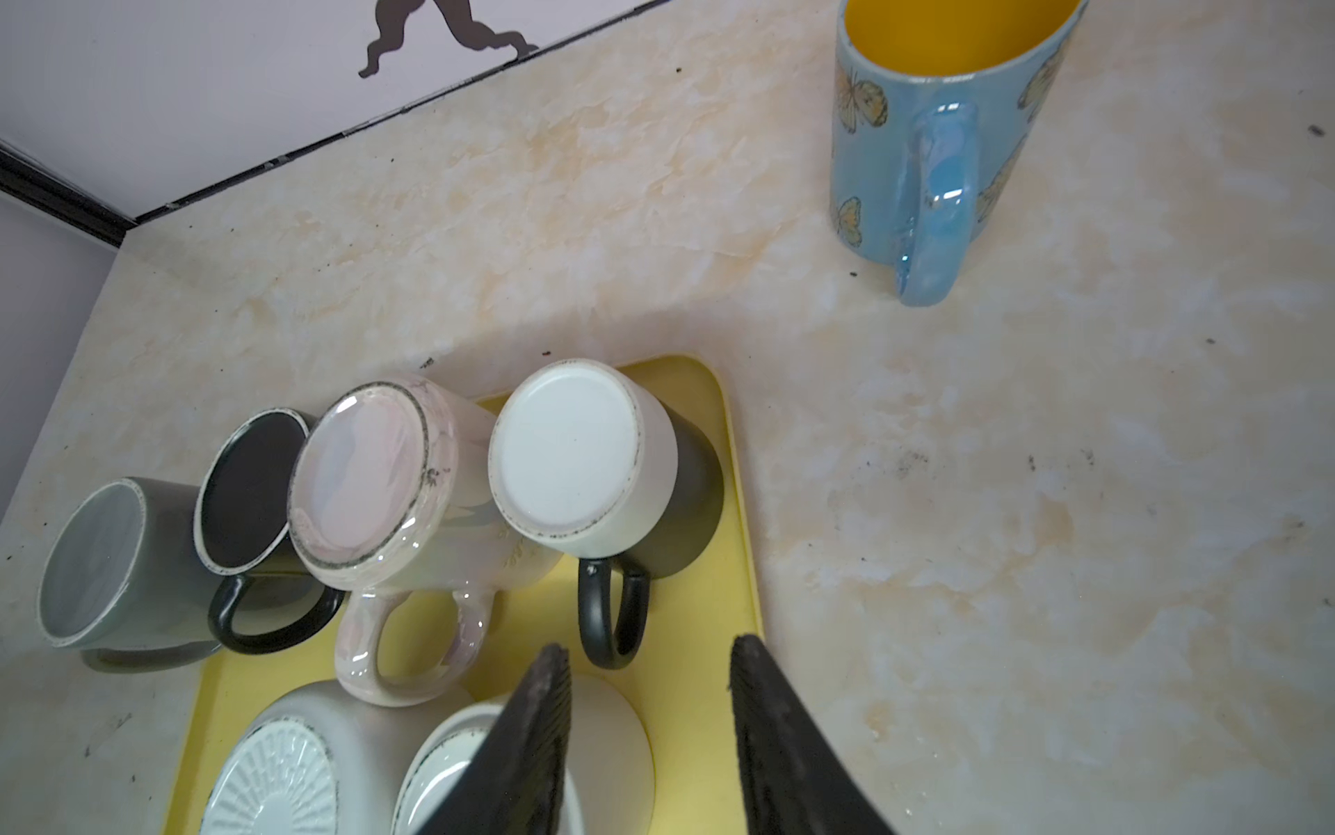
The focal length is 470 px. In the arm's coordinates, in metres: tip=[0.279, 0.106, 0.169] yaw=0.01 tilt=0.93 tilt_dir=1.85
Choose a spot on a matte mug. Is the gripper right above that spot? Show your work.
Matte mug: pixel (911, 161)
Where the gripper would land: (752, 635)
Error right in the picture ≈ 0.095 m
Error up in the picture ≈ 0.170 m
Picture right, in the arm's axes = (cos(yaw), sin(yaw)) = (cos(0.01), sin(0.01)) = (1.000, 0.010)
Picture up, in the arm's axes = (-sin(yaw), cos(yaw)) = (-0.010, 1.000)
Move = error right × picture right + error up × picture up = 0.095 × (1.000, 0.010) + 0.170 × (-0.010, 1.000) = (0.093, 0.171) m
Target = tip + move = (0.279, 0.106) + (0.093, 0.171) = (0.372, 0.277) m
Distance to move = √(0.093² + 0.171²) = 0.195 m
Lined up (within 0.02 m)? 0.195 ≥ 0.02, so no
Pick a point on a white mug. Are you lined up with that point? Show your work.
White mug: pixel (396, 520)
Where the gripper would land: (752, 635)
Error right in the picture ≈ -0.111 m
Error up in the picture ≈ 0.040 m
Picture right, in the arm's axes = (cos(yaw), sin(yaw)) = (cos(0.01), sin(0.01)) = (1.000, 0.010)
Picture up, in the arm's axes = (-sin(yaw), cos(yaw)) = (-0.010, 1.000)
Move = error right × picture right + error up × picture up = -0.111 × (1.000, 0.010) + 0.040 × (-0.010, 1.000) = (-0.111, 0.039) m
Target = tip + move = (0.279, 0.106) + (-0.111, 0.039) = (0.168, 0.145) m
Distance to move = √((-0.111)² + 0.039²) = 0.118 m
Lined up (within 0.02 m)? 0.118 ≥ 0.02, so no
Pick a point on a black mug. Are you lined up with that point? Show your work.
Black mug: pixel (243, 543)
Where the gripper would land: (752, 635)
Error right in the picture ≈ -0.227 m
Error up in the picture ≈ 0.040 m
Picture right, in the arm's axes = (cos(yaw), sin(yaw)) = (cos(0.01), sin(0.01)) = (1.000, 0.010)
Picture up, in the arm's axes = (-sin(yaw), cos(yaw)) = (-0.010, 1.000)
Move = error right × picture right + error up × picture up = -0.227 × (1.000, 0.010) + 0.040 × (-0.010, 1.000) = (-0.227, 0.038) m
Target = tip + move = (0.279, 0.106) + (-0.227, 0.038) = (0.052, 0.144) m
Distance to move = √((-0.227)² + 0.038²) = 0.230 m
Lined up (within 0.02 m)? 0.230 ≥ 0.02, so no
